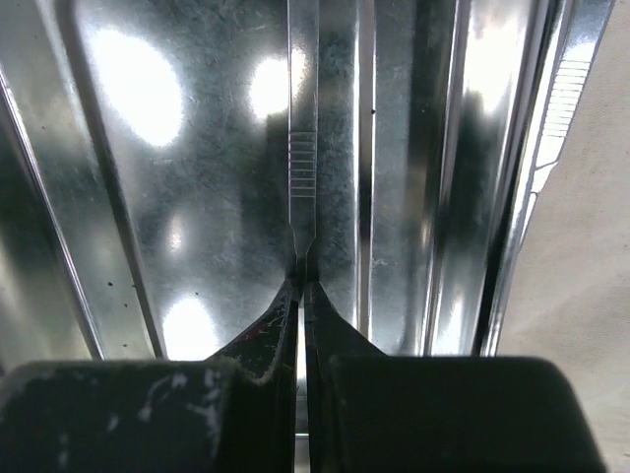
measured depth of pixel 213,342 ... 166 mm
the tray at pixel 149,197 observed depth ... 138 mm
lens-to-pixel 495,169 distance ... 125 mm
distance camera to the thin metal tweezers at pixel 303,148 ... 129 mm
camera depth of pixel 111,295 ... 157 mm
